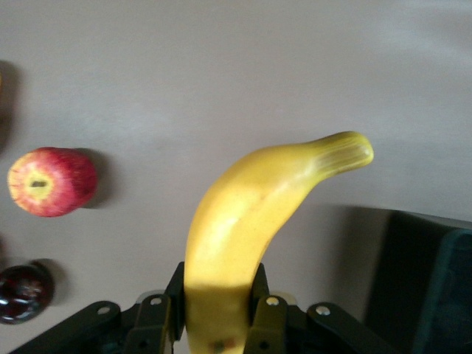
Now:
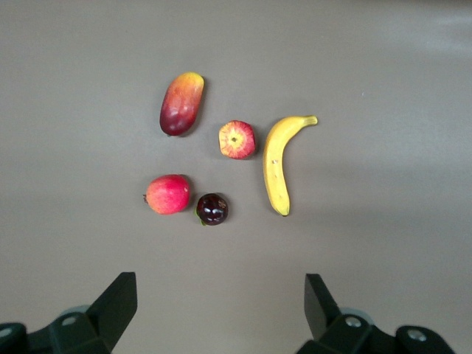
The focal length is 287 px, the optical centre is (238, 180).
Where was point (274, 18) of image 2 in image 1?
out of view
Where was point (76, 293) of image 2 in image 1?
out of view
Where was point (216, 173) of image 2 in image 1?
[39, 228]
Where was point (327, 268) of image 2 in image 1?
out of view
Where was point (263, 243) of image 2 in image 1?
hidden
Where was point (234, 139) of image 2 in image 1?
[37, 185]
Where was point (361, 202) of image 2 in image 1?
[274, 279]
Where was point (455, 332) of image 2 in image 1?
out of view
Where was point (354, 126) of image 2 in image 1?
hidden
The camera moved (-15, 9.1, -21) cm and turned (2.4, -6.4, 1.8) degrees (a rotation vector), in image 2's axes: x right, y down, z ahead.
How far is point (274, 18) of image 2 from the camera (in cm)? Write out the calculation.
In image 1: out of view, so can't triangulate
Depth ≈ 52.6 cm
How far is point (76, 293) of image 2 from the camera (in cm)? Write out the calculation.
In image 1: out of view, so can't triangulate
Depth ≈ 61.8 cm
